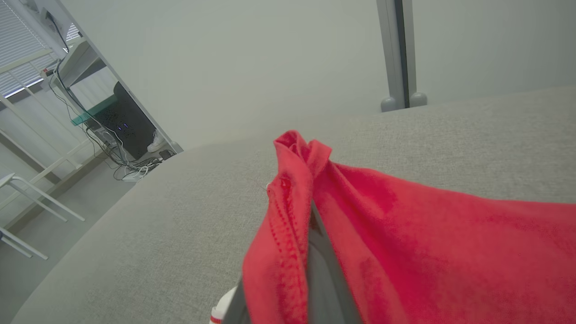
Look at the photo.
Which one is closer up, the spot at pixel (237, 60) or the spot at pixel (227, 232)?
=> spot at pixel (227, 232)
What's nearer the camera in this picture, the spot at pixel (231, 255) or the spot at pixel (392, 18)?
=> spot at pixel (231, 255)
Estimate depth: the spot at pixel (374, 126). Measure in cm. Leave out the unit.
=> 28.2
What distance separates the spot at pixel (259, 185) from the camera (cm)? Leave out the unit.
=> 27.0
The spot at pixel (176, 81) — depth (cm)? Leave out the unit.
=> 84.4
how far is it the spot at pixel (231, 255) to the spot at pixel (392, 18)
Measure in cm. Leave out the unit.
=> 56.6
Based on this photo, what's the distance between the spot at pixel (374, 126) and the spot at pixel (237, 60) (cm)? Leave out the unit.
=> 56.1
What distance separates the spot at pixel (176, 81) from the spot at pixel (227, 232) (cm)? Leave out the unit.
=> 79.6
